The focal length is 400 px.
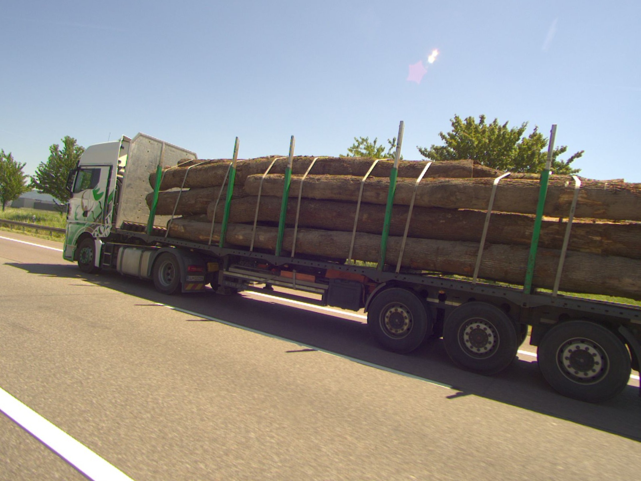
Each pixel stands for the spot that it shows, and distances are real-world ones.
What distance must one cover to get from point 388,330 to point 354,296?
6.47 ft

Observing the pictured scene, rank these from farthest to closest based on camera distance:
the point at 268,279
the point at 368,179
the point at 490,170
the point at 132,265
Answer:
1. the point at 132,265
2. the point at 268,279
3. the point at 368,179
4. the point at 490,170

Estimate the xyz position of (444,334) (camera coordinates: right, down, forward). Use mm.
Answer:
(1936, 1407, 6134)

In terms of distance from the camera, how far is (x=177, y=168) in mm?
10932

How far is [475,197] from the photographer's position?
6.01 meters

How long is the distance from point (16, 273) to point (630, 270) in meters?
11.9

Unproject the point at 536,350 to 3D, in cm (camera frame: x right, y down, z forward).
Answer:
(303, 148, 547)

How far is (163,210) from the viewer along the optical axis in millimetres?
10724

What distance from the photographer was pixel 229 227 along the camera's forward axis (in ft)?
28.6

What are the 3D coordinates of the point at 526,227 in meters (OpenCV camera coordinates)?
(3.09, -0.19, 5.90)

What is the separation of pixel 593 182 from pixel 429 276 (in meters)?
2.57

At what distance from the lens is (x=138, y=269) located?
1007 centimetres

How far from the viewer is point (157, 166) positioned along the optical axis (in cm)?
1037

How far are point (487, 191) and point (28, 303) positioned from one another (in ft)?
24.8

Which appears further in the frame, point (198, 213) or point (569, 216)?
point (198, 213)

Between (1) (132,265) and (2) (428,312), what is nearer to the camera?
(2) (428,312)

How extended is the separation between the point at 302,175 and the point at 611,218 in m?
5.05

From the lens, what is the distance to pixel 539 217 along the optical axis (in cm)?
589

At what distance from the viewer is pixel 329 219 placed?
7472 millimetres

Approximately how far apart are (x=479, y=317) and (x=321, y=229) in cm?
361

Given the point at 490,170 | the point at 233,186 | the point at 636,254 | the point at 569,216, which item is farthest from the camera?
the point at 233,186

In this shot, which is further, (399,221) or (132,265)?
(132,265)

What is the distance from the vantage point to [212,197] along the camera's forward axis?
30.8 ft
